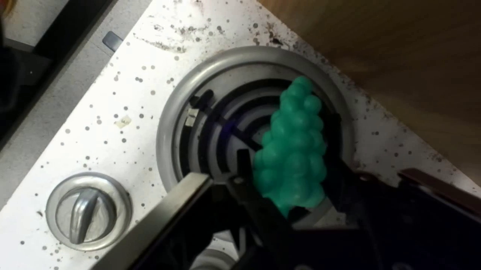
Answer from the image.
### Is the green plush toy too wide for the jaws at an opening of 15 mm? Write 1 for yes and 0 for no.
1

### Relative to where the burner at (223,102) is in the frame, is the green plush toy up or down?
down

